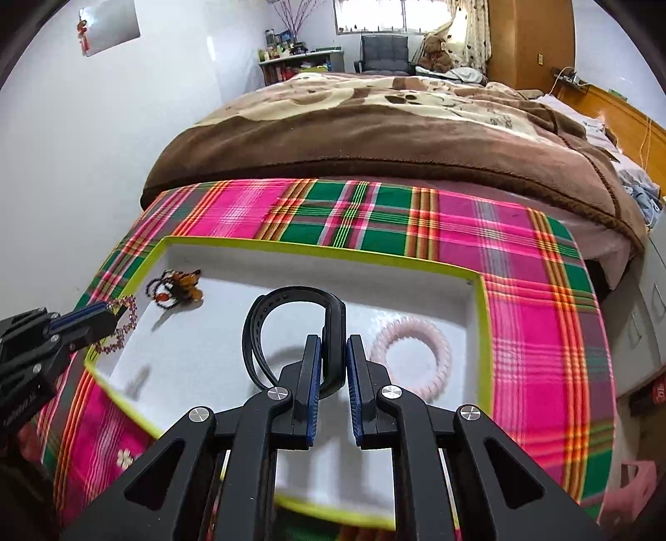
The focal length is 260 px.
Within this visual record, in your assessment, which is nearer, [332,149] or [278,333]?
[278,333]

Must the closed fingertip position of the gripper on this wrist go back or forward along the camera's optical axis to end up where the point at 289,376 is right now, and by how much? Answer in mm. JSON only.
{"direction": "back", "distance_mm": 37}

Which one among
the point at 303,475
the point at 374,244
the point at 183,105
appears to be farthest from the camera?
the point at 183,105

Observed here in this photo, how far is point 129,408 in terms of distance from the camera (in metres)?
0.14

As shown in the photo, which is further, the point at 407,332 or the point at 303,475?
the point at 407,332

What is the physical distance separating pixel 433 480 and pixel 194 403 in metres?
0.16

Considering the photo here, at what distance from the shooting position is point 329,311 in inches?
5.24

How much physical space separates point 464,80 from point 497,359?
2485mm

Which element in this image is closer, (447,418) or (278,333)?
(447,418)

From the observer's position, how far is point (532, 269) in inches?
7.13

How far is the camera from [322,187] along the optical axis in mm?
284

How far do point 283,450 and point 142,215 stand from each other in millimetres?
405

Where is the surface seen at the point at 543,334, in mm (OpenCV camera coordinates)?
(164, 43, 144)

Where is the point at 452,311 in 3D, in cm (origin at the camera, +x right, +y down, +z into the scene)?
(8.5, 2.3, 16.5)

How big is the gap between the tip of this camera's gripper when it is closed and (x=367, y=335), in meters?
0.04

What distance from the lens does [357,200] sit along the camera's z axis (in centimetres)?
26.2

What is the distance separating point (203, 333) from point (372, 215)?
186mm

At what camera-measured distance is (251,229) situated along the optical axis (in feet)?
0.84

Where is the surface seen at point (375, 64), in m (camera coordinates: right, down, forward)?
(0.421, -2.017, 1.751)

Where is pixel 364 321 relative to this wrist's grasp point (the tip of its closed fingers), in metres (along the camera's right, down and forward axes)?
(0.022, -0.008, 0.043)

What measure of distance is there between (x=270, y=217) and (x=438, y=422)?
0.799 feet

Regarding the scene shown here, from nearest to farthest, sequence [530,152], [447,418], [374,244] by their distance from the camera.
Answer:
[447,418], [374,244], [530,152]

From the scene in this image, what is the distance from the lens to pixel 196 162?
1.958 feet

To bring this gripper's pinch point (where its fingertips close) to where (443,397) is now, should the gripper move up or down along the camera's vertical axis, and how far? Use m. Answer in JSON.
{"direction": "down", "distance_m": 0.035}

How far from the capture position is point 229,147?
575 mm

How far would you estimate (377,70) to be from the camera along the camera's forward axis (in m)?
1.74

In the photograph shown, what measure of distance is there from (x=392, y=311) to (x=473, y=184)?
18.11 inches
